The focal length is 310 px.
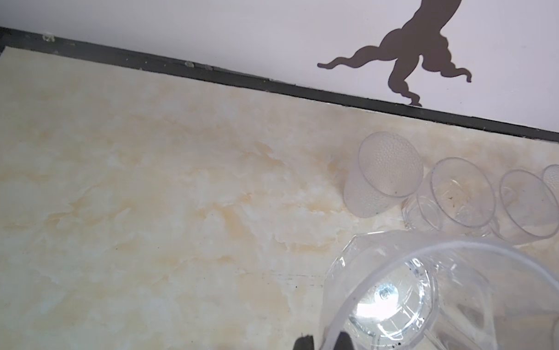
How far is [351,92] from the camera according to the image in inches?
19.90

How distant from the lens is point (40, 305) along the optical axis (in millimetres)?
329

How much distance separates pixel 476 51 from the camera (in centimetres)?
43.1

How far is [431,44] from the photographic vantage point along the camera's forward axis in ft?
1.413

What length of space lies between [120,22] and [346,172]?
36.3 cm

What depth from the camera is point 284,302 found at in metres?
0.347

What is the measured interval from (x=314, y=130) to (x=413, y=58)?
0.186 m

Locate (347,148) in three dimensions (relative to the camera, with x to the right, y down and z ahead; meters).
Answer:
(0.102, -0.036, 0.443)

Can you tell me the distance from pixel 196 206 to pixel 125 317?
125 mm

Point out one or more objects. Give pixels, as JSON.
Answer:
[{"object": "clear faceted glass", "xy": [459, 347]}]

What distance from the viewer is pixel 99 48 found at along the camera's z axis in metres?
0.484

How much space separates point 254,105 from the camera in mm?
457

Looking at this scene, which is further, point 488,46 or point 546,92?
point 546,92

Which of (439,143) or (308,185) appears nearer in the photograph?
(308,185)

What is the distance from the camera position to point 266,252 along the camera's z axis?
369mm

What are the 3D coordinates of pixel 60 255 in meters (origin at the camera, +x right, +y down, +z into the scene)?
(-0.222, 0.078, 0.350)

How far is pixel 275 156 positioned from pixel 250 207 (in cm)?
7.6

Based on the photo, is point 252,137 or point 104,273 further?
point 252,137
